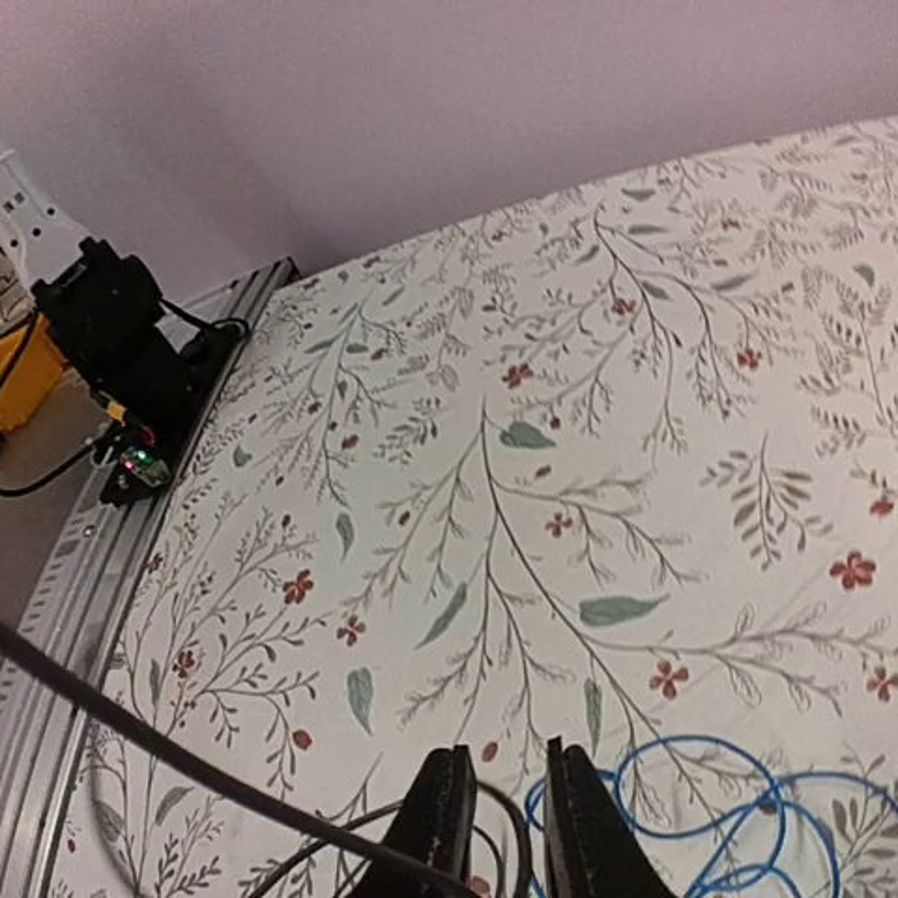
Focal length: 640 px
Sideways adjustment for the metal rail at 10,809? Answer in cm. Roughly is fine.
28 centimeters left
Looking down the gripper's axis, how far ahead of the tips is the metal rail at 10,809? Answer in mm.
79 millimeters
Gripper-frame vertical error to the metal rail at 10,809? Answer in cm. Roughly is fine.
21 centimeters down
